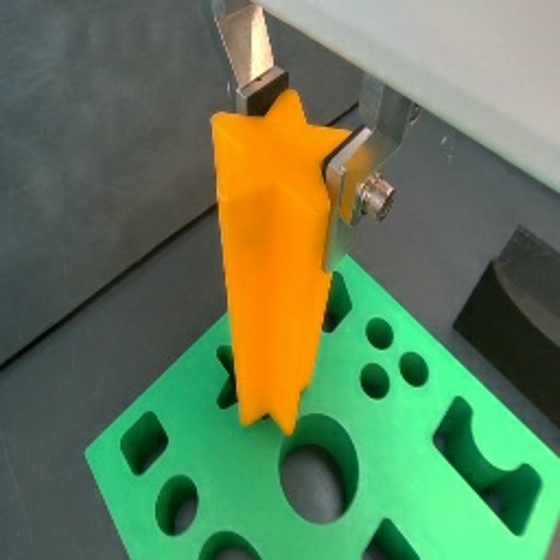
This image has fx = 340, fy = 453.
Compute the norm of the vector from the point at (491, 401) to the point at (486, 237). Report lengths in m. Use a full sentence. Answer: The distance from the point at (491, 401) to the point at (486, 237) is 0.197 m.
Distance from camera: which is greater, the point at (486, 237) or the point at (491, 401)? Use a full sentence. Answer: Of the point at (486, 237) and the point at (491, 401), the one farther from the camera is the point at (486, 237).
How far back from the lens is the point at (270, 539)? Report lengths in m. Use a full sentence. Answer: Measured from the camera, the point at (270, 539) is 0.205 m away.
